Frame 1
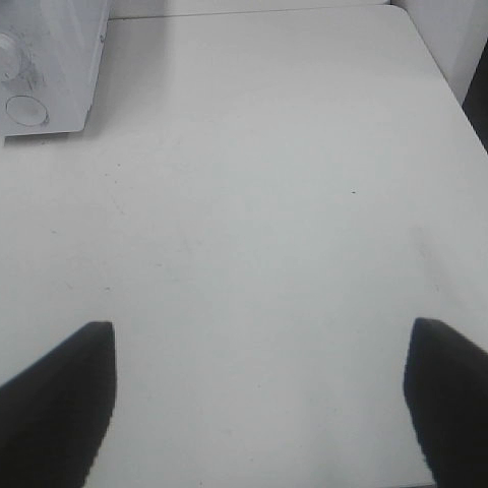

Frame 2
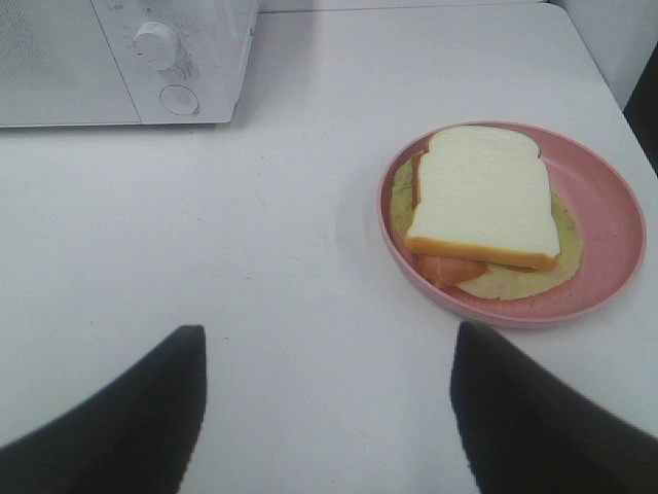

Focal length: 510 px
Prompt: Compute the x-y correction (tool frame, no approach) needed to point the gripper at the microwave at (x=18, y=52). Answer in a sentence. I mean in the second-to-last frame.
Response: The horizontal and vertical correction to target the microwave at (x=18, y=52) is 19 centimeters left and 5 centimeters up.

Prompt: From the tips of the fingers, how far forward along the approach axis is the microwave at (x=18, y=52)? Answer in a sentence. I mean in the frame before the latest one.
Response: Depth-wise, along the approach, the microwave at (x=18, y=52) lies in front of the fingers by 35 centimeters.

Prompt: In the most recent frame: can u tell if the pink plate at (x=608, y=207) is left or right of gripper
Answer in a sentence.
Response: The pink plate at (x=608, y=207) is positioned to the gripper's right.

